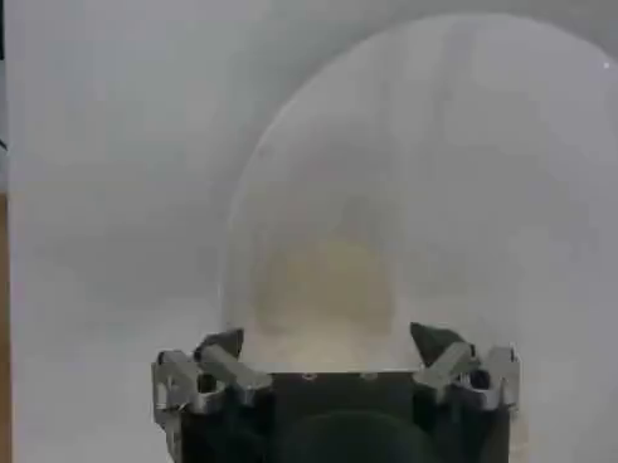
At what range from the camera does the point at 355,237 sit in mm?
252

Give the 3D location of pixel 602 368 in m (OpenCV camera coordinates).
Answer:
(0.199, 0.092, 0.276)

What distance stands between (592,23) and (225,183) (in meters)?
0.254

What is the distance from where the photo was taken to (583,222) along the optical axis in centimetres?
26.8

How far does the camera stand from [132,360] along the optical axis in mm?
241

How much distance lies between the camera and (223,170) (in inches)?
9.59

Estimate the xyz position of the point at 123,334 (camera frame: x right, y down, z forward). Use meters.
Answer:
(-0.107, 0.059, 0.240)

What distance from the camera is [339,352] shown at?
0.832ft

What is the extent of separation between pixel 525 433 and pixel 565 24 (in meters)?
0.267

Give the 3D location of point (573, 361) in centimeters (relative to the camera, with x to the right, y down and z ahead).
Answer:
(17.7, 8.7, 27.3)

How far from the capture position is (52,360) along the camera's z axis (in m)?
0.236

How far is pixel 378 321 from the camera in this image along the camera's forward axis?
25.6 cm

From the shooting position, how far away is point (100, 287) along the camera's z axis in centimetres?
23.8

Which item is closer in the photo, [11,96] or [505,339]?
[11,96]

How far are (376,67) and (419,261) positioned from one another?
0.119 metres

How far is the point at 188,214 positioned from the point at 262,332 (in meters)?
0.082

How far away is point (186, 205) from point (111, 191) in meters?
0.043

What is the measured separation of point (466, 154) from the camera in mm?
257

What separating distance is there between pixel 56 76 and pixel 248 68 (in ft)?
0.347
